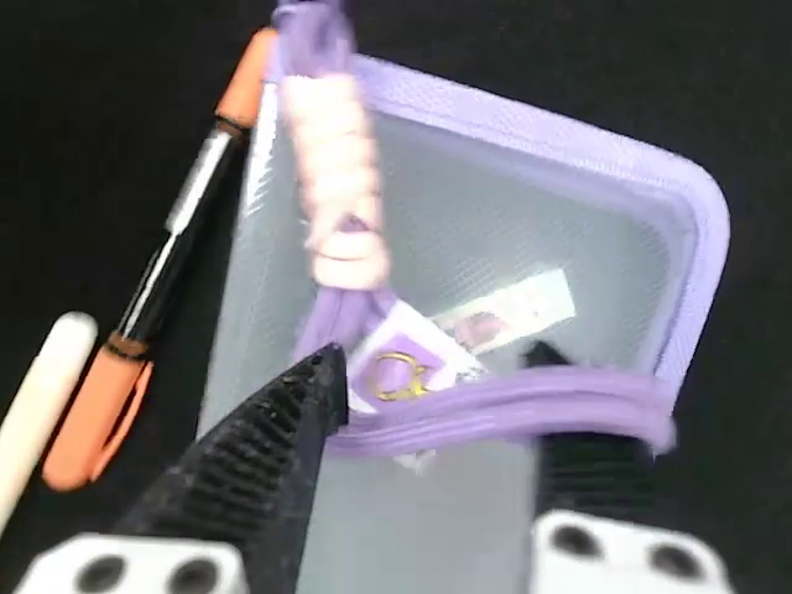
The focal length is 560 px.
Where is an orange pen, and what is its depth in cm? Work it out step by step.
Position in the image: (87, 444)
Endpoints: (65, 489), (261, 86)
Size in pixels = sqrt((261 - 65)**2 + (489 - 86)**2) = 448 px
Actual size ~ 12.2 cm
Distance from the camera = focal length * actual size / size in pixels = 560 * 12.2 / 448 = 15.2 cm
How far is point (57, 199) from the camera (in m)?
0.15
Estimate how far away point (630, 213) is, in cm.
17.1
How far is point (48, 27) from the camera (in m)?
0.14
